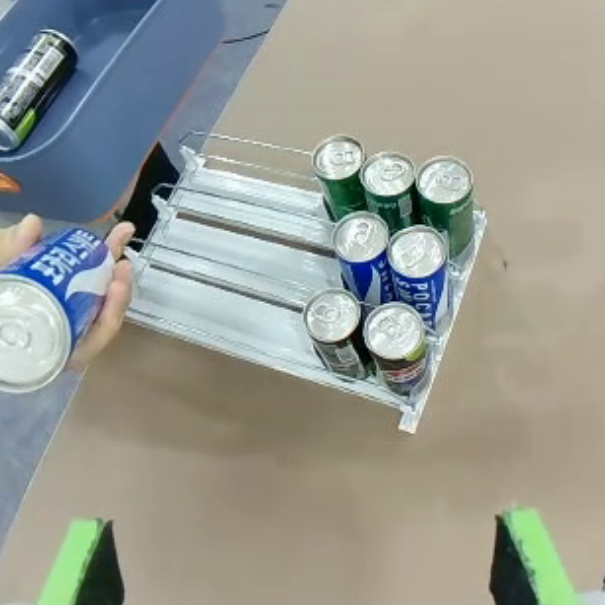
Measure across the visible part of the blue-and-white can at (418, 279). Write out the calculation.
True size ≈ 4.7 cm
Opposite edges: (394, 281), (447, 277)
Size in pixels = √((447 − 394)² + (281 − 277)²) = 53 px
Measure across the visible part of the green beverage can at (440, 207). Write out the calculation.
True size ≈ 4.7 cm
Opposite edges: (421, 208), (472, 206)
Size in pixels = √((472 − 421)² + (208 − 206)²) = 51 px
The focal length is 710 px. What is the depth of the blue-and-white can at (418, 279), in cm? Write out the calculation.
Distance = focal length × true size ÷ size in pixels = 710 × 4.7 ÷ 53 = 63.0 cm
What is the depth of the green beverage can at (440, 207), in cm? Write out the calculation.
Distance = focal length × true size ÷ size in pixels = 710 × 4.7 ÷ 51 = 65.4 cm
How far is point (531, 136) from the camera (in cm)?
79.6
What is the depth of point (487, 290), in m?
0.728
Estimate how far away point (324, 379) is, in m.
0.716
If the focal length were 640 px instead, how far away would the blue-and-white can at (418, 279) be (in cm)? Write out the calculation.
Distance = focal length × true size ÷ size in pixels = 640 × 4.7 ÷ 53 = 56.8 cm
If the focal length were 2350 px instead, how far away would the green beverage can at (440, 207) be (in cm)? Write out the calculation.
Distance = focal length × true size ÷ size in pixels = 2350 × 4.7 ÷ 51 = 216.6 cm
